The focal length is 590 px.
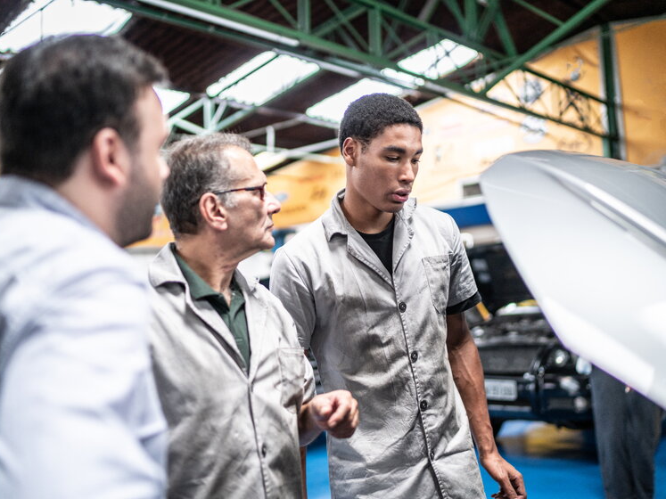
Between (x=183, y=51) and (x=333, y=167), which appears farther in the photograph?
(x=333, y=167)

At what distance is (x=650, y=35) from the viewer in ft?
12.9

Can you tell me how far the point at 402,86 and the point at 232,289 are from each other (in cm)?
666

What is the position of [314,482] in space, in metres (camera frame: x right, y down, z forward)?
(-0.13, 1.63, 4.16)

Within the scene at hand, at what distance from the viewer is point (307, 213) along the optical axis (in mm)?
15010

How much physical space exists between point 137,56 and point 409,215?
4.01 feet

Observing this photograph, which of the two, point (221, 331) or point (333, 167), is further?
point (333, 167)

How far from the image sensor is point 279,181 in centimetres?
1542

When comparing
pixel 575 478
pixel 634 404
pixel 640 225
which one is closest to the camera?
pixel 640 225

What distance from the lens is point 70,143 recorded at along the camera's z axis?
67cm

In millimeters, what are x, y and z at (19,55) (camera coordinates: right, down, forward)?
(-378, -234, 711)

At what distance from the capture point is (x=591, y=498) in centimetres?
362

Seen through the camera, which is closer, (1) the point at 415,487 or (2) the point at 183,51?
(1) the point at 415,487

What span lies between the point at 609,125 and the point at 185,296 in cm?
1040

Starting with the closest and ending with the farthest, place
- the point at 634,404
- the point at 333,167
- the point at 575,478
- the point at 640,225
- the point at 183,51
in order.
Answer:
the point at 640,225, the point at 634,404, the point at 575,478, the point at 183,51, the point at 333,167

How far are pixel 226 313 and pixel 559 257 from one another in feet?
2.55

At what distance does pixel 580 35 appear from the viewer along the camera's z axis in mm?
9752

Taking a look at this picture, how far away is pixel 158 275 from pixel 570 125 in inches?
383

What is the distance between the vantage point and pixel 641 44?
6652 mm

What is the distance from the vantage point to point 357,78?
1168 centimetres

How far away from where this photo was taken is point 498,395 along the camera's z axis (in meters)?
4.53

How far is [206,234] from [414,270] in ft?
2.15

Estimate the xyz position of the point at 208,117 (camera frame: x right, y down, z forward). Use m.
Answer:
(-2.18, -2.31, 10.33)
